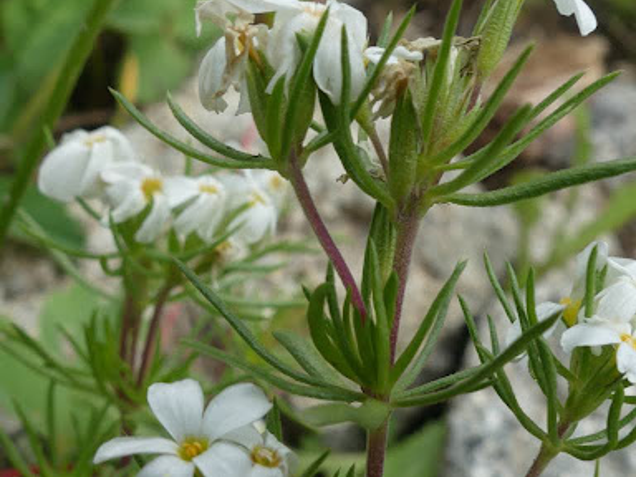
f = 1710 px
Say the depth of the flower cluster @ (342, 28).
About 0.119 meters.
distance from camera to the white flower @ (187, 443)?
Estimated at 0.122 meters.
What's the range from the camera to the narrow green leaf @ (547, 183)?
It's about 0.121 meters away.
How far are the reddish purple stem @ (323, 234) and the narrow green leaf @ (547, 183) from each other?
roughly 0.018 meters
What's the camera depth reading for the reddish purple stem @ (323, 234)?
Somewhere near 0.127 meters.
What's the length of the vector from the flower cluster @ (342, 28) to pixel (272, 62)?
My estimate is 0.007 meters.
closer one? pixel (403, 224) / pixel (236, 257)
Pixel (403, 224), it seems.
